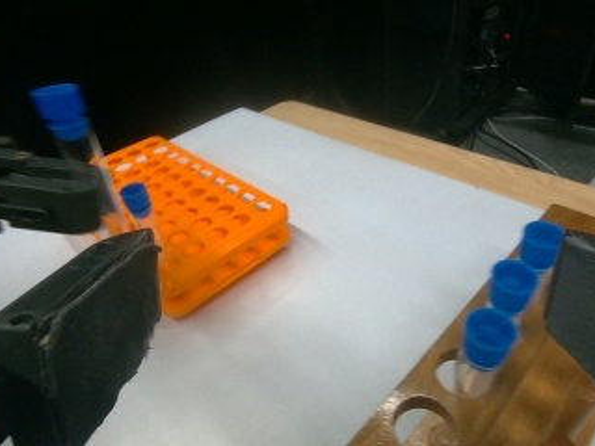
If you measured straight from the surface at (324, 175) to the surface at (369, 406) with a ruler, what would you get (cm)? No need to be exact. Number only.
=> 27
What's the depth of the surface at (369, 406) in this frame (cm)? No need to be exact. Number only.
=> 24
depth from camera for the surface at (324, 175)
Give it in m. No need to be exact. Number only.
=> 0.46
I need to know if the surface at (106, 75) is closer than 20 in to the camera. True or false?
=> False.
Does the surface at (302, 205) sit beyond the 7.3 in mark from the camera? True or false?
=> True.
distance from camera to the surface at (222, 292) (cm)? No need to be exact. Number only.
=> 34
